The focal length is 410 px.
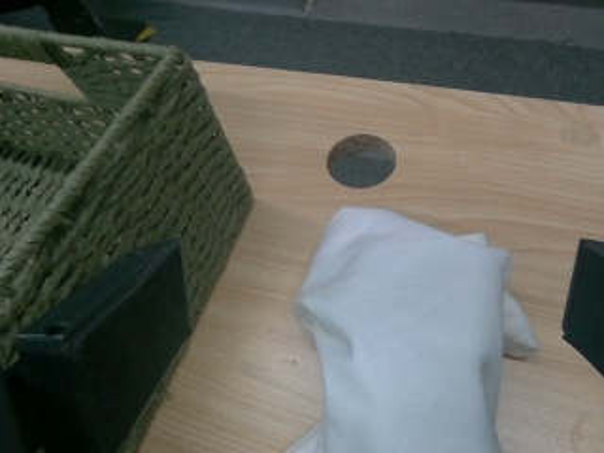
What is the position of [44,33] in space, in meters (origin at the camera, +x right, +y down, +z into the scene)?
(-0.130, -0.099, 0.220)

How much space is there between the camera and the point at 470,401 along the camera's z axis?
13.2 cm

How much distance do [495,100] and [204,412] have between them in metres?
0.29

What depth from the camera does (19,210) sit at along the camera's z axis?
1.038ft

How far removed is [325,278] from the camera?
19.4cm

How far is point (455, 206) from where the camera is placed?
0.851 feet

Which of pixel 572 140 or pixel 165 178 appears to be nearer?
pixel 165 178

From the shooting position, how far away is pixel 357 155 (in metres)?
0.31

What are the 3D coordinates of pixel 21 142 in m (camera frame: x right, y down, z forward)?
(-0.219, -0.066, 0.341)

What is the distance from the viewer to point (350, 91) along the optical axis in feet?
1.09

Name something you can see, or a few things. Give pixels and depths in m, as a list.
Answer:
- cloth (406, 331): 0.151 m

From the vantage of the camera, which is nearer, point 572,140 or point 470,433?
point 470,433

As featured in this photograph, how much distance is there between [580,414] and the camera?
0.617ft

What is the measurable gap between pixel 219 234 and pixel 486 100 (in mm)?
221

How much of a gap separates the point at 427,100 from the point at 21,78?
0.38 m

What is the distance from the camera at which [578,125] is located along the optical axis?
0.28m

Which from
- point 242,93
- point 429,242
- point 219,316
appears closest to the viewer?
point 429,242

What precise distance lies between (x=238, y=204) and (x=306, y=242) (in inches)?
1.98
